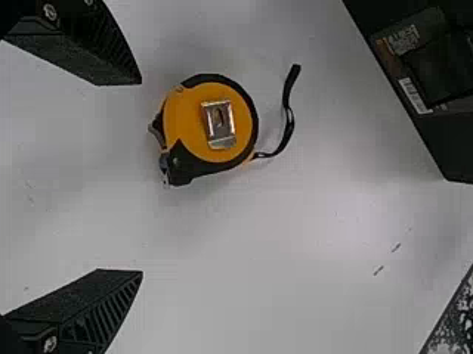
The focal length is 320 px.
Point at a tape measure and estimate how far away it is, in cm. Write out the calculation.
Position in the image: (203, 127)
Endpoints: (216, 73), (244, 162)
Apparent size = sqrt((244 - 216)^2 + (162 - 73)^2) = 93 px
True size: about 6.9 cm
Distance = focal length * true size / apparent size = 320 * 6.9 / 93 = 23.7 cm
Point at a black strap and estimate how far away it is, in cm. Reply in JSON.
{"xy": [259, 155], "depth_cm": 27.4}
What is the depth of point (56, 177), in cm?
22.5
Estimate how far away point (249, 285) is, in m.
0.298
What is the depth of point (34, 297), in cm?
22.4
